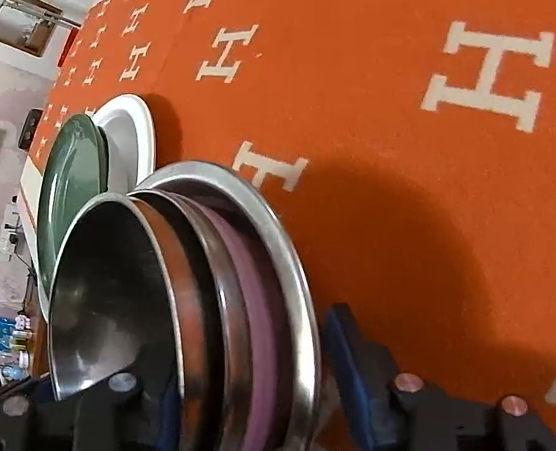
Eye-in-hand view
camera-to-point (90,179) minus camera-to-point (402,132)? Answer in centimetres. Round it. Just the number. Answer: 15
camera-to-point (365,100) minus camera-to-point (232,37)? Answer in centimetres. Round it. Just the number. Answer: -8
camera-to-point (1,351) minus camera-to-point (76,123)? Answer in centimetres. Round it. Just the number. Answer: 138
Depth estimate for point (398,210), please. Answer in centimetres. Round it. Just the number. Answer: 13
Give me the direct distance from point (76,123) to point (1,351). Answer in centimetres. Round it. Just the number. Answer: 219
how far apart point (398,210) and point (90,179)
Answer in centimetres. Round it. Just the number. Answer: 25
